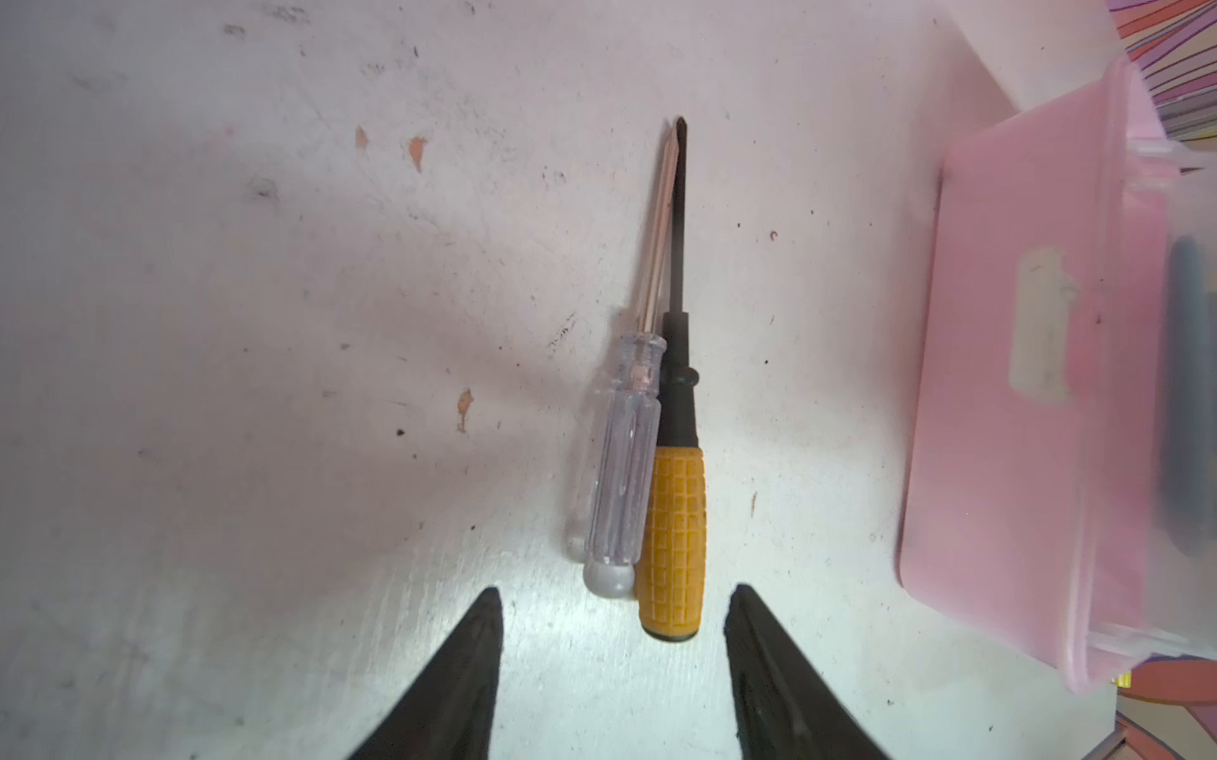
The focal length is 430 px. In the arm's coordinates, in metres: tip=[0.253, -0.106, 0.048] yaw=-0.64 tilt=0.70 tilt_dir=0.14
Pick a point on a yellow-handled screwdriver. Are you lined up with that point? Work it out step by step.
Yellow-handled screwdriver: pixel (676, 526)
Spot straight below the gripper: (538, 553)
Offset right in the image ≈ 0.036 m
Offset up in the image ≈ 0.007 m
Image right, in the arm's axes = (cos(yaw), sin(yaw)) = (cos(-0.64), sin(-0.64)) = (0.802, -0.597)
Image up, in the arm's axes = (-sin(yaw), cos(yaw)) = (0.597, 0.802)
Move = offset right × image right + offset up × image up = 0.036 × (0.802, -0.597) + 0.007 × (0.597, 0.802) = (0.033, -0.016) m
Goal = tip + move = (0.253, -0.106) + (0.033, -0.016) = (0.286, -0.122) m
Distance to move = √(0.033² + (-0.016)²) = 0.037 m
Lined up (within 0.02 m)? 0.037 ≥ 0.02, so no
